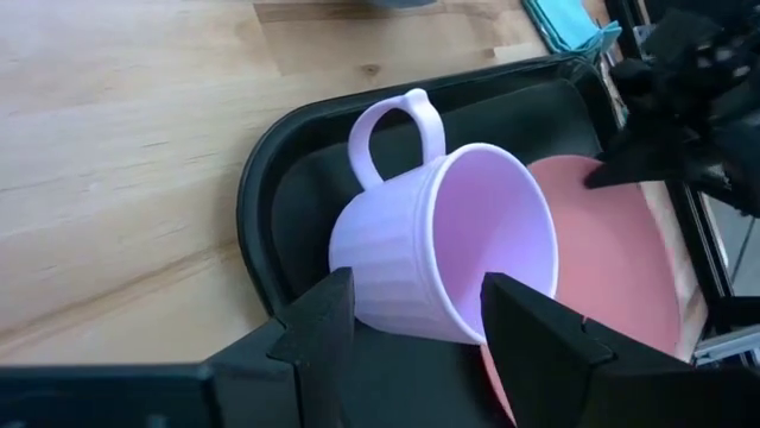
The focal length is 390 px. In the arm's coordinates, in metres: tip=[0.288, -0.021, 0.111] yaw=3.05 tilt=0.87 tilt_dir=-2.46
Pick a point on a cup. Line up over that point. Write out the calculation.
Cup: at (447, 224)
Where the gripper would land: (277, 291)
Error right in the image ~ 0.082 m
Error up in the image ~ 0.038 m
Image right, in the arm's axes = (cos(yaw), sin(yaw)) = (cos(3.05), sin(3.05)) = (-0.996, 0.091)
Image up, in the arm's axes = (-sin(yaw), cos(yaw)) = (-0.091, -0.996)
Move = error right * image right + error up * image up = 0.082 * (-0.996, 0.091) + 0.038 * (-0.091, -0.996) = (-0.085, -0.030) m
New position = tip + move = (0.288, -0.021) + (-0.085, -0.030) = (0.203, -0.051) m
Distance to move = sqrt((-0.085)**2 + (-0.030)**2) = 0.090 m
Already lined up (within 0.02 m)? 0.090 >= 0.02, so no
